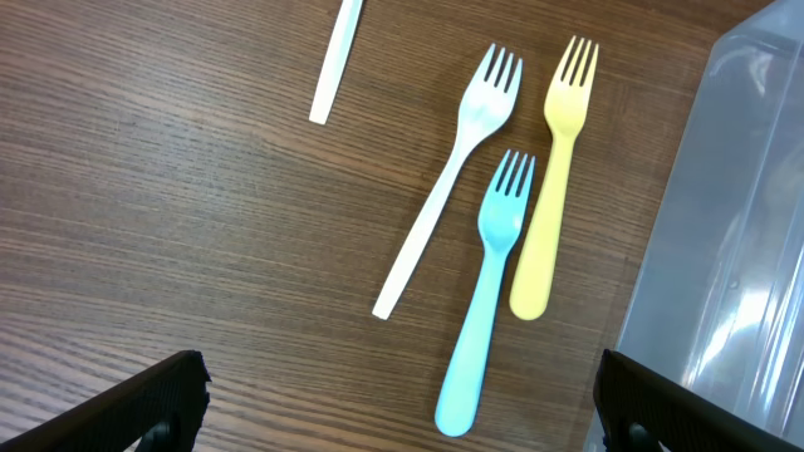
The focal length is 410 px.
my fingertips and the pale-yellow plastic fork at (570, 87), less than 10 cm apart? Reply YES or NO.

NO.

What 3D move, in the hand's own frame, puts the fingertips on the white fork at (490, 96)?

Right: 4.8 cm, up: 3.9 cm and forward: 15.8 cm.

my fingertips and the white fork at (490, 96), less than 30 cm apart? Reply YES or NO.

YES.

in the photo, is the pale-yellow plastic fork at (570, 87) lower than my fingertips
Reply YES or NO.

NO.

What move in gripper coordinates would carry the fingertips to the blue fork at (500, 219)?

Right: 5.5 cm, down: 2.4 cm and forward: 13.6 cm.

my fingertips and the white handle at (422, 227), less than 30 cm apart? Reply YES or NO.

YES.

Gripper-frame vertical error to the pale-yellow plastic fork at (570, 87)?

Up: 4.2 cm.

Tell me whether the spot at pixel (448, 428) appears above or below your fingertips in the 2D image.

Below.

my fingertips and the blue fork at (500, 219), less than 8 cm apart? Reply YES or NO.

NO.

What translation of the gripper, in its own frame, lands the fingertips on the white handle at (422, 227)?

Right: 1.2 cm, down: 2.8 cm and forward: 13.2 cm.

